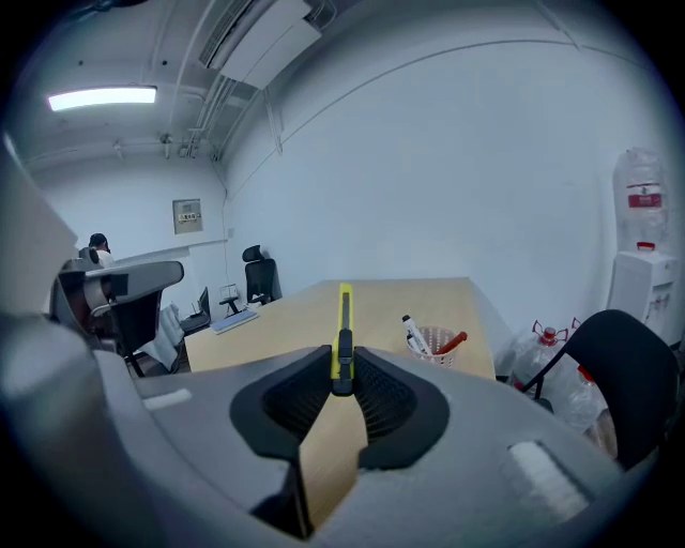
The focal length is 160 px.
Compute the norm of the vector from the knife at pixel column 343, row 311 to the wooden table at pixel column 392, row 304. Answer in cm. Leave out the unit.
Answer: 52.5
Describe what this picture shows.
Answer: A gripper holds a yellow and black utility knife in front of a light wooden table in a white-walled room, with a basket of pens, office chairs and a water dispenser around it.
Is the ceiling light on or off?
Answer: The ceiling light is on.
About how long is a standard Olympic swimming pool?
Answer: An Olympic swimming pool is 50 metres long.
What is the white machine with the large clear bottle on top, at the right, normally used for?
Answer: It is used for dispensing drinking water.
